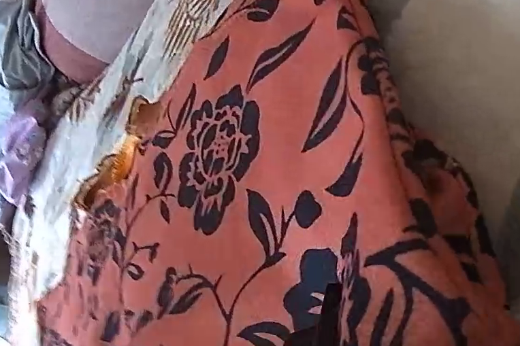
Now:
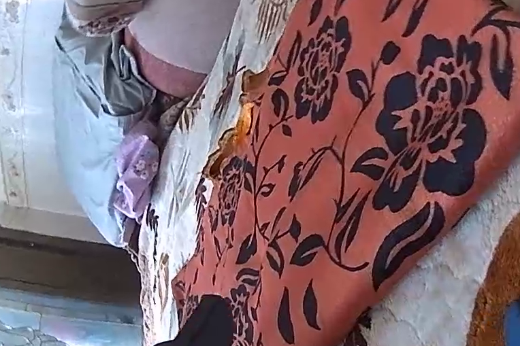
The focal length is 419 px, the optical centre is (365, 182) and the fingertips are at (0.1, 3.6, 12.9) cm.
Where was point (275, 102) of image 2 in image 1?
[157, 168]
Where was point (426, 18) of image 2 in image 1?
[360, 184]
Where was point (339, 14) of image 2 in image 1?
[251, 95]
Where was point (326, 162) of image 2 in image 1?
[206, 302]
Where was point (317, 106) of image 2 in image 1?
[203, 207]
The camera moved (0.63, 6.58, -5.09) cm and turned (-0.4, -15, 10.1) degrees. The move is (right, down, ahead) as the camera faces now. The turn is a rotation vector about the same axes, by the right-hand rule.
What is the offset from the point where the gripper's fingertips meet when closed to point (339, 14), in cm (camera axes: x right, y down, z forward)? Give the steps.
Match in image 1: (251, 95)
Lens distortion: too large to triangulate
Depth ≈ 24.2 cm
Right of the camera ≈ -1.6 cm
Down from the camera ≈ -10.3 cm
From the fingertips = (right, down, depth) − fingertips = (-1.6, -10.3, 24.2) − (0.1, 3.6, 12.9) = (-1.7, -13.9, 11.3) cm
Between the fingers? no
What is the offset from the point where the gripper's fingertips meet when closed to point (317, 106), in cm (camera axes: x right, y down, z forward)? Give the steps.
Match in image 1: (203, 207)
Lens distortion: small
With the camera's turn undone = (203, 207) rotated by (0.4, 15, -10.1) degrees = (326, 220)
Parallax in y = 220 − 106 = 114 px
Pixels from centre = 220 − 182 = 38 px
Depth = (focal length × move down − pixels from centre × move ahead) ÷ parallax = (419 × 6.58 − 38 × (-5.09)) ÷ 114 = (2757.02 − (-193.42)) ÷ 114 = 2950.44 ÷ 114 = 25.9 cm
Right of the camera = (x − centre x) × depth ÷ focal length = (317 − 365) × 25.9 ÷ 419 = -3.0 cm
Down from the camera = (y − centre y) × depth ÷ focal length = (106 − 182) × 25.9 ÷ 419 = -4.7 cm
From the fingertips = (right, down, depth) − fingertips = (-3.0, -4.7, 25.9) − (0.1, 3.6, 12.9) = (-3.1, -8.3, 13.0) cm
Between the fingers? no
